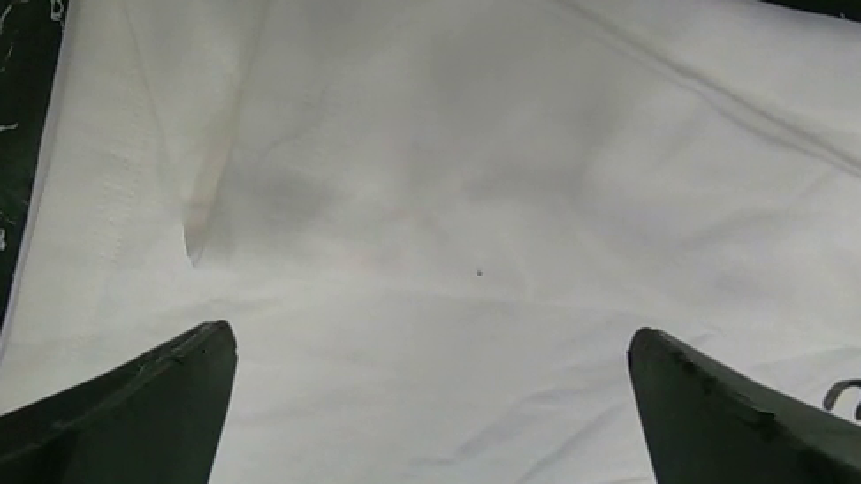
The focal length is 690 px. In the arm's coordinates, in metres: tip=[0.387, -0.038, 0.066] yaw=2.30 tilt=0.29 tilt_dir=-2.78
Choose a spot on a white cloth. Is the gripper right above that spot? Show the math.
White cloth: at (448, 151)
Spot straight below the gripper: (414, 219)
Gap right in the image ≈ 0.009 m
Gap up in the image ≈ 0.020 m
Image right, in the arm's axes = (cos(yaw), sin(yaw)) = (cos(2.30), sin(2.30)) = (-0.666, 0.746)
Image up, in the arm's axes = (-sin(yaw), cos(yaw)) = (-0.746, -0.666)
Move = gap right × image right + gap up × image up = 0.009 × (-0.666, 0.746) + 0.020 × (-0.746, -0.666) = (-0.021, -0.007) m
Goal = tip + move = (0.387, -0.038) + (-0.021, -0.007) = (0.366, -0.045) m
Length of the move = √((-0.021)² + (-0.007)²) = 0.022 m
Lined up (within 0.02 m)? 0.022 ≥ 0.02, so no
